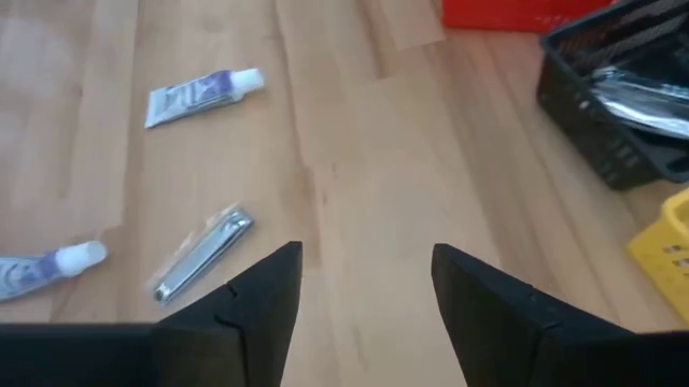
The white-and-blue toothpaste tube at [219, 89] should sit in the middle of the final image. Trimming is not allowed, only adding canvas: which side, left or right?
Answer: Left.
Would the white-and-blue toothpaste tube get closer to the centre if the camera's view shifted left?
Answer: Yes.
